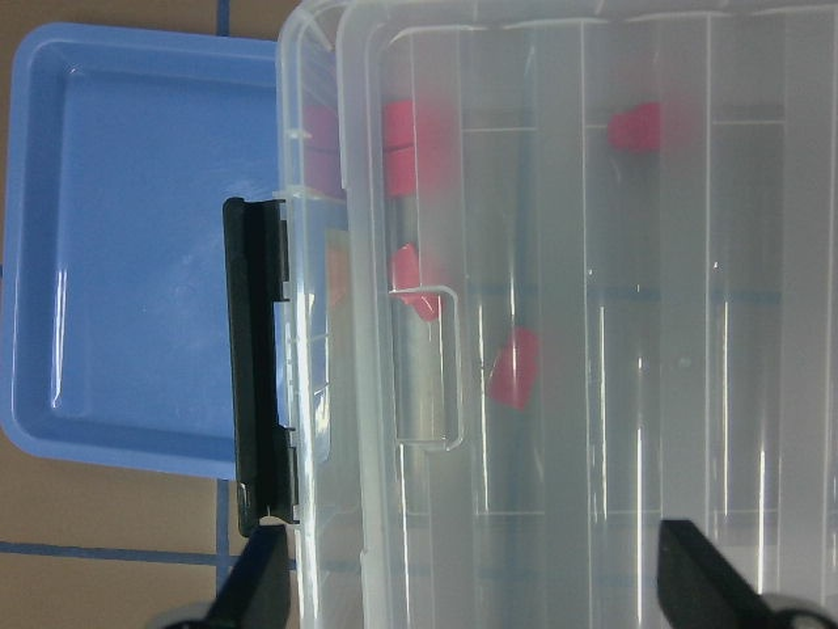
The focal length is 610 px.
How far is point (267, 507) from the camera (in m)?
0.32
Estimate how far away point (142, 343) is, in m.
0.49
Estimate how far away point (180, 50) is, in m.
0.45
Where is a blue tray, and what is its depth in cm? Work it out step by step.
Pixel: (140, 127)
Edge pixels: (118, 463), (153, 31)
Size in the image = √((153 − 118)² + (463 − 31)²) = 433 px
Real size ≈ 33.4 cm
Distance from the camera = focal length × real size ÷ size in the image = 610 × 33.4 ÷ 433 = 47.1 cm
